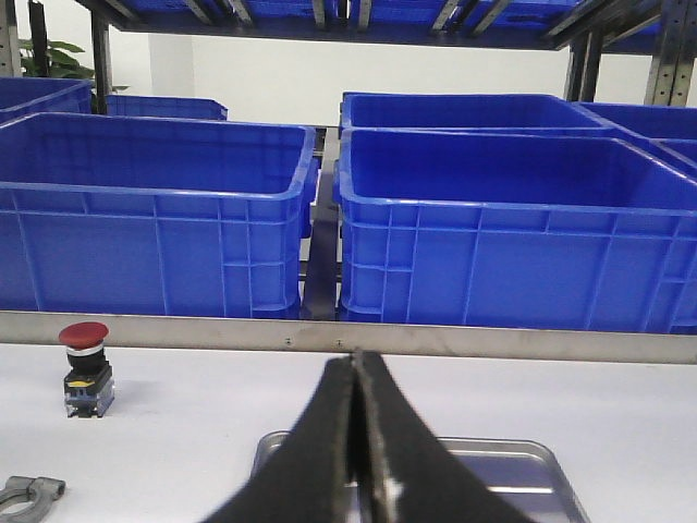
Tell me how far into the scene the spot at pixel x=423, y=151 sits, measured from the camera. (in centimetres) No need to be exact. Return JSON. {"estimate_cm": 82}
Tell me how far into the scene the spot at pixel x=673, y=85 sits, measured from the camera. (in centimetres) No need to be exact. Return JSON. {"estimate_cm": 135}
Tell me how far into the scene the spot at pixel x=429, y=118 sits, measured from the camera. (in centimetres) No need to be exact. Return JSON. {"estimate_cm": 110}
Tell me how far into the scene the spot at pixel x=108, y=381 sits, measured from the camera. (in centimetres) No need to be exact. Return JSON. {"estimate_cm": 48}
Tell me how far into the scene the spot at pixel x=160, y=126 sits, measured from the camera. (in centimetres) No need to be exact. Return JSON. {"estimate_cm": 81}
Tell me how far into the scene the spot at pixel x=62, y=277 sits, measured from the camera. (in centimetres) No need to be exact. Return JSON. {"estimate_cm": 58}
